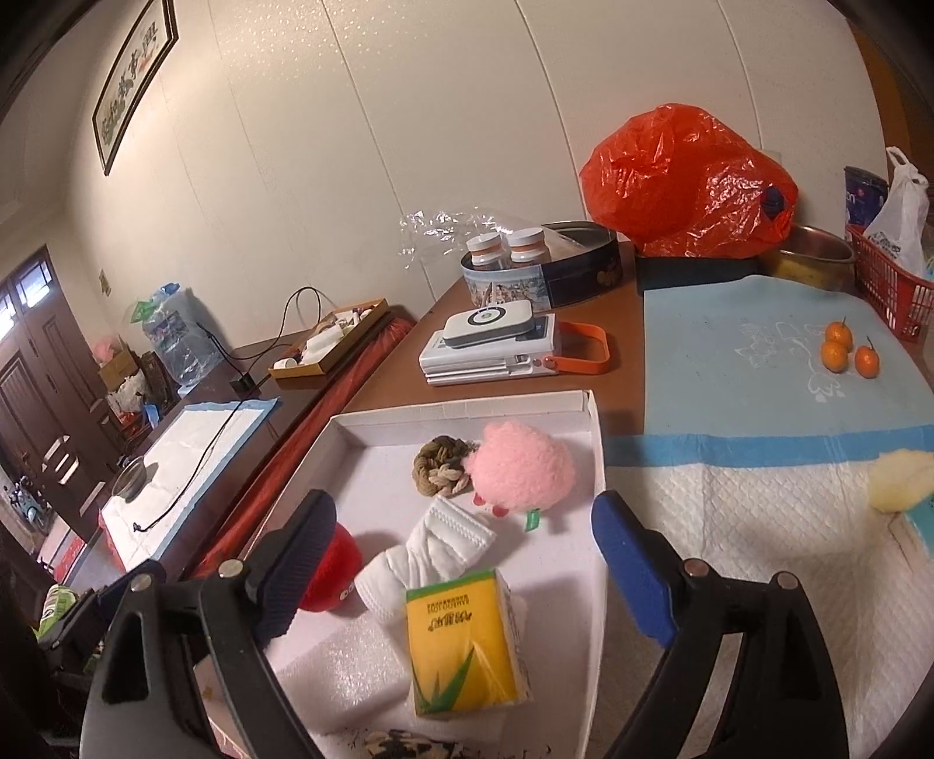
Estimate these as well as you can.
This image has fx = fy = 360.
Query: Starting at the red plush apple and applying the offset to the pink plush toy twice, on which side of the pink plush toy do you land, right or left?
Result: right
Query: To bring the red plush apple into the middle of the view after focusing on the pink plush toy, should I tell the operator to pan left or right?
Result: left
